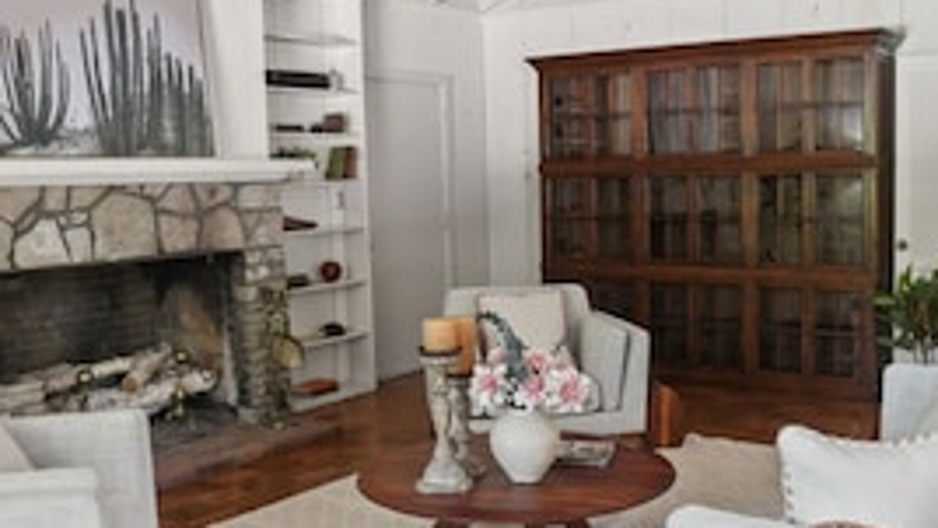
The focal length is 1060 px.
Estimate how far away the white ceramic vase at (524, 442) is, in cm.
341.0
